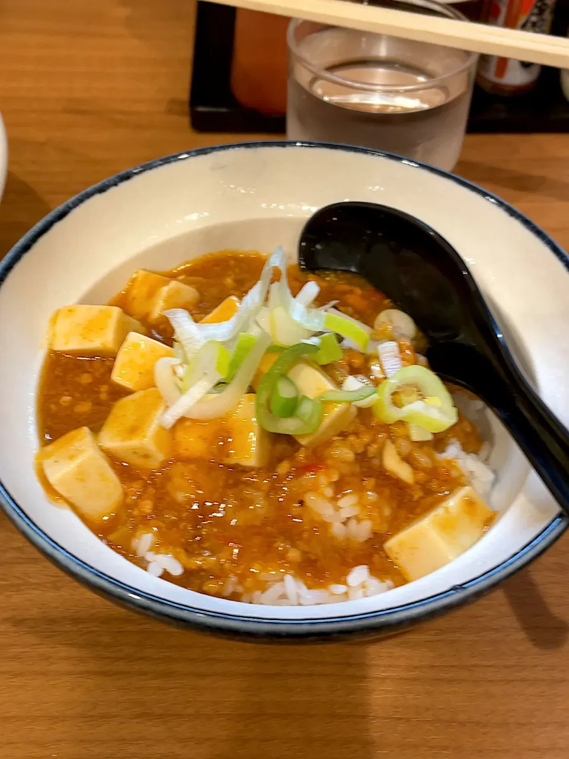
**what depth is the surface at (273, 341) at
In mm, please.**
Looks like 289mm.

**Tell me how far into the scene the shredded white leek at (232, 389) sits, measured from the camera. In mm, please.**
It's roughly 281mm from the lens.

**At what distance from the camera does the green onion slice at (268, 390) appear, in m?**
The depth is 0.276m.

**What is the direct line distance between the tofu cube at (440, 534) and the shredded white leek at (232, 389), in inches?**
Best guess: 3.0in.

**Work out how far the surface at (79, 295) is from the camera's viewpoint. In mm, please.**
Looks like 309mm.

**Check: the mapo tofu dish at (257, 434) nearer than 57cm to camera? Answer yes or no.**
Yes.

